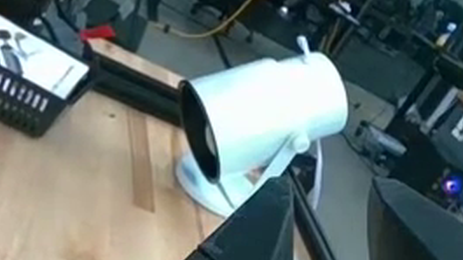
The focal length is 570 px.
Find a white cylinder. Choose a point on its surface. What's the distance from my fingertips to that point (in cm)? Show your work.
Where the fingertips would meet: at (344, 208), depth ≈ 10.9 cm
White cylinder: at (268, 102), depth ≈ 54.9 cm
Ahead = object depth − fingertip depth = 54.9 − 10.9 = 44.0 cm
Right of the fingertips ≈ -3.0 cm
Down from the fingertips ≈ -2.8 cm
Straight-line distance = √(ahead² + right² + down²) = √(44.0² + (-3.0)² + (-2.8)²) = 44.2 cm
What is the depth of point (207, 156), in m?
0.595
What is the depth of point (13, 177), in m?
0.447
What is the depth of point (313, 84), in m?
0.576
